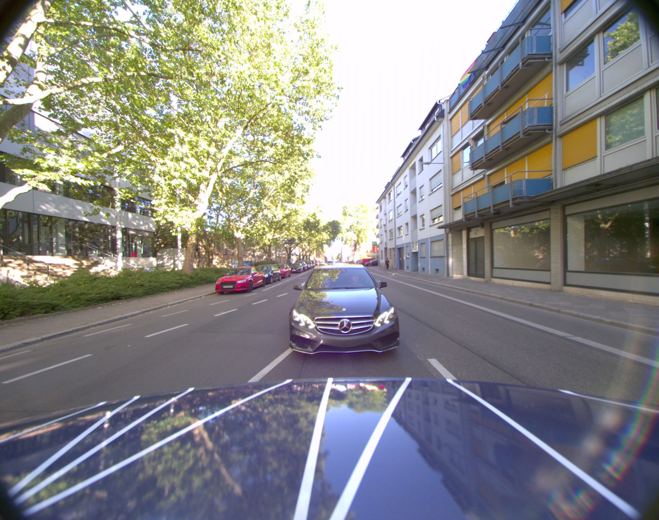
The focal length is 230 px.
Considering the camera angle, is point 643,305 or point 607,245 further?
point 607,245

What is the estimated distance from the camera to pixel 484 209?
11019mm

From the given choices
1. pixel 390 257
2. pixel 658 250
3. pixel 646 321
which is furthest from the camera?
pixel 390 257

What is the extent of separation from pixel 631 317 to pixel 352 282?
7113 mm

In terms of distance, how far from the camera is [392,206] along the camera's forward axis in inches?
1337

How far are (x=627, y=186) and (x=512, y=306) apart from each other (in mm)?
4626

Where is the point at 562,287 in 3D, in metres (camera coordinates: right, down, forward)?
(8.89, 0.94, 8.89)

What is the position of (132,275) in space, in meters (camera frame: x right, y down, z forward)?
(-10.11, 0.66, 11.82)

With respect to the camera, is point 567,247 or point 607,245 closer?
point 567,247

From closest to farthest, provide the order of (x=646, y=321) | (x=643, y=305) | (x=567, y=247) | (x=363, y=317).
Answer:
(x=363, y=317) → (x=646, y=321) → (x=643, y=305) → (x=567, y=247)

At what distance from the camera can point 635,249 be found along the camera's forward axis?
12691 mm

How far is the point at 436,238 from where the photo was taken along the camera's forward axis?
64.1ft

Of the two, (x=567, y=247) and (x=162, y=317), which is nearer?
(x=162, y=317)

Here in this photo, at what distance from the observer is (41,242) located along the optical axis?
17214mm

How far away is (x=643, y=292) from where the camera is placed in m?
6.60

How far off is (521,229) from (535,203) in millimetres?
3880

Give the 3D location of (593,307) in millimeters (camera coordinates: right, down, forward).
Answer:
(7986, 1358, 7029)

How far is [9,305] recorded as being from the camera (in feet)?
20.6

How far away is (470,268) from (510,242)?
2689 mm

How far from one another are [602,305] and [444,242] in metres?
11.3

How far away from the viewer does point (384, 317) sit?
368 cm

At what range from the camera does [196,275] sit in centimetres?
1521

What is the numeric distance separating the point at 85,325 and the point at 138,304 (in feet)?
10.7
